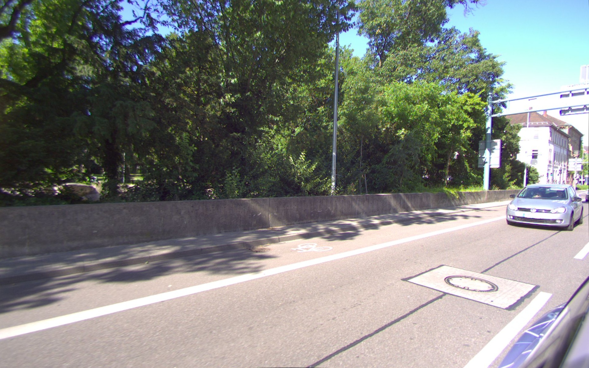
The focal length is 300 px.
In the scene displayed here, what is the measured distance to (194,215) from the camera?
7.13m

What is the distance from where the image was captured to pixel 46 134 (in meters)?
6.73

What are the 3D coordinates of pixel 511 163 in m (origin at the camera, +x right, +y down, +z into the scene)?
(18.26, -1.34, 25.14)

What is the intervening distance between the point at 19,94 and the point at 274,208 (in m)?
6.74

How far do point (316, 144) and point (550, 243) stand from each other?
9.69 metres

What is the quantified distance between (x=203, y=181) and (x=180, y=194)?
1716 mm

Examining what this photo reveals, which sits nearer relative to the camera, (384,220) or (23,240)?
(23,240)

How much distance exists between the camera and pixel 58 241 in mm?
5490

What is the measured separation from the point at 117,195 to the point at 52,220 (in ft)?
7.99

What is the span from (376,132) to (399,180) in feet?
9.90

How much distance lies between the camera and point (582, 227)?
1003 cm

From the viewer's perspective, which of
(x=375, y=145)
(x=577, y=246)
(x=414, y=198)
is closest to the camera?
(x=577, y=246)

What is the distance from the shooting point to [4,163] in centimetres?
586

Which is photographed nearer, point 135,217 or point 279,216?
point 135,217

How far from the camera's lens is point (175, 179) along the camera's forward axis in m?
8.43

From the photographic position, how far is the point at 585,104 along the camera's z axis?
18001 millimetres

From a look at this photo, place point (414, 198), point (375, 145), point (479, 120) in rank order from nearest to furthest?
point (414, 198) < point (375, 145) < point (479, 120)

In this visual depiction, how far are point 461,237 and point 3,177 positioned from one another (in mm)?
10452

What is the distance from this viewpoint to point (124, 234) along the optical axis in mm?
6172

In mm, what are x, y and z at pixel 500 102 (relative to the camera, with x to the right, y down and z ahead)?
(15473, -5501, 22428)

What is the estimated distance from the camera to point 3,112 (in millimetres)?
6849

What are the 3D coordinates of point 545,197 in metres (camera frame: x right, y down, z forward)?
(8.68, 0.57, 10.38)

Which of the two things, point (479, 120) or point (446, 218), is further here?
point (479, 120)
